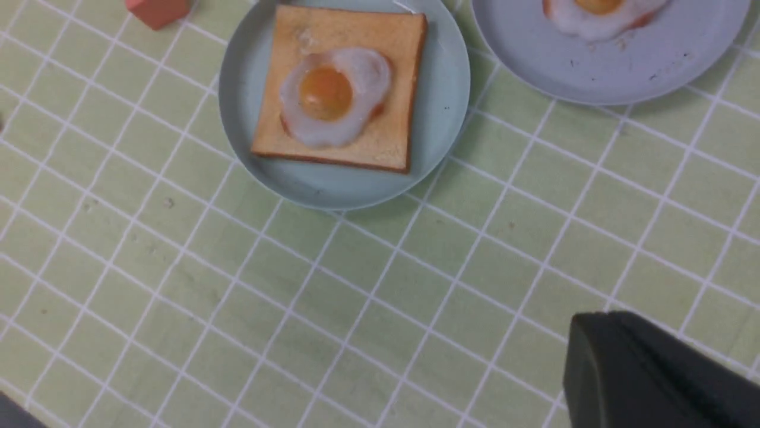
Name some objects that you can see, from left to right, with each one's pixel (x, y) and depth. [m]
fried egg: [329, 98]; 0.385 m
bread slice: [385, 143]; 0.383 m
light blue plate: [441, 102]; 0.397 m
light purple plate: [656, 59]; 0.379 m

